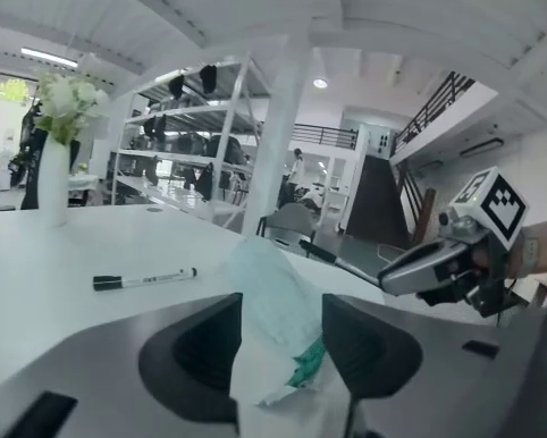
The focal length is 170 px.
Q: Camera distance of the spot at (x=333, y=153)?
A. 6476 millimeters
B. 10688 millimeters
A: A
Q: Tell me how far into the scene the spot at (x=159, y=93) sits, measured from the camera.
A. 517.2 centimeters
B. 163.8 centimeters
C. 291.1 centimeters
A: B
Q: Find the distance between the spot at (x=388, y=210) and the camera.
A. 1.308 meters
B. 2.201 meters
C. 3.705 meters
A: C
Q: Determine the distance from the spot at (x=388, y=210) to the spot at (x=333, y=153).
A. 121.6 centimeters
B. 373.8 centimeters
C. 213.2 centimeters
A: B
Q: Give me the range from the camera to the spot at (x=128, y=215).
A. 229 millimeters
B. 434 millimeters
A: B
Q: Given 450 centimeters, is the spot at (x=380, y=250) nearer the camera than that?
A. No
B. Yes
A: B
